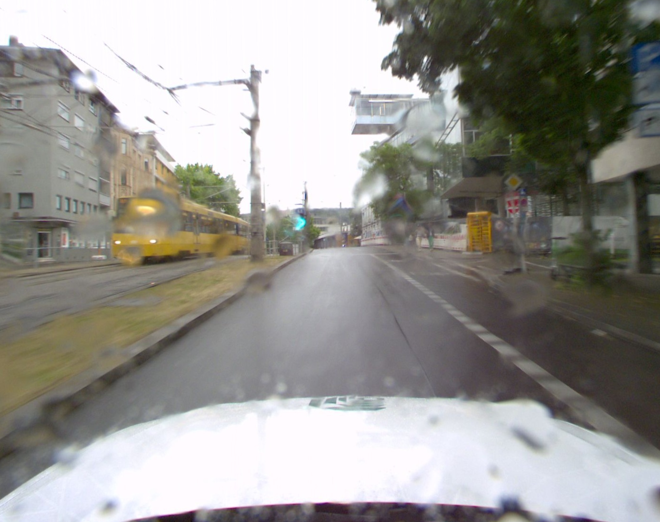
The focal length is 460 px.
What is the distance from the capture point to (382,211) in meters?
50.2

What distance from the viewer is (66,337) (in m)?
6.25

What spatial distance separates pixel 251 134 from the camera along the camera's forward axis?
58.2ft

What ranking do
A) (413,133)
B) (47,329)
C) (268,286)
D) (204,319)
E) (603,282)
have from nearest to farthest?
(47,329), (204,319), (603,282), (268,286), (413,133)

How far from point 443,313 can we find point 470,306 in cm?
105

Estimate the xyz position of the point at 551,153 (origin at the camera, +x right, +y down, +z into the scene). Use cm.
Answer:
(584, -280, 1179)

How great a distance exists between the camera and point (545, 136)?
12.5 metres

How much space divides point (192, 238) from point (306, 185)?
19.3 meters

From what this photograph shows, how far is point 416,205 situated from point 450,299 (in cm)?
3972

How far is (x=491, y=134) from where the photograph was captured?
2490cm

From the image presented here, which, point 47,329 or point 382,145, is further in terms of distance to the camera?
point 382,145

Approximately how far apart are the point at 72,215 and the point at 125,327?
41818mm

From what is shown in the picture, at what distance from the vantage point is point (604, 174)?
14544 millimetres

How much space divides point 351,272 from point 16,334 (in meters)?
11.4

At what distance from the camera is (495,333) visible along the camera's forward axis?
22.1ft

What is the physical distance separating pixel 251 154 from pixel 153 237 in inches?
330

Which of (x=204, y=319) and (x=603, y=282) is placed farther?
(x=603, y=282)

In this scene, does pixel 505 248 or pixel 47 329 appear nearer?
pixel 47 329

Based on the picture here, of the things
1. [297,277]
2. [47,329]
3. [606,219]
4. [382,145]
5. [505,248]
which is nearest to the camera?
[47,329]

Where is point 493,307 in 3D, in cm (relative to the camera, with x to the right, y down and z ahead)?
(318, 87, 899)

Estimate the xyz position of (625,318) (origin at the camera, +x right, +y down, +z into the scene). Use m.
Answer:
(4.46, 0.85, 6.93)

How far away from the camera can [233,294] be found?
10087 millimetres

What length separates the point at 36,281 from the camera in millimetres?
15538
